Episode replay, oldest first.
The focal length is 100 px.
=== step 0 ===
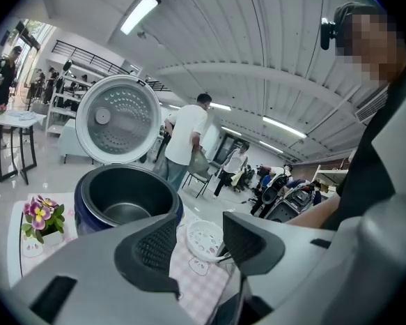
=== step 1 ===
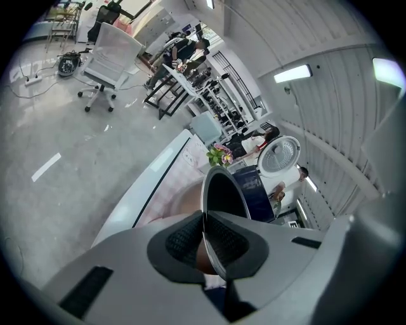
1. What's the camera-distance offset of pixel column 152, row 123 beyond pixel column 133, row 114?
About 0.27 m
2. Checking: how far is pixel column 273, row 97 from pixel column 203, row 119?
About 2.97 m
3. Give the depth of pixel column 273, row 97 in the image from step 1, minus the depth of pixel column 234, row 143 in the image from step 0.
-2.22 m
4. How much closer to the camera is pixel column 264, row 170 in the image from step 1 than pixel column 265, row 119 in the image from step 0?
2.03 m
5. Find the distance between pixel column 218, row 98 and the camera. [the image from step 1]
About 2.88 m
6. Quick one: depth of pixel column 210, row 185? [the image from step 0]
About 3.57 m
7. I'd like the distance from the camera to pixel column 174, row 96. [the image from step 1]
About 2.65 m
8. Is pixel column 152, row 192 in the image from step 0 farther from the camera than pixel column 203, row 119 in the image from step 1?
No
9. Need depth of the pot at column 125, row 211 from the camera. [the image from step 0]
About 0.29 m
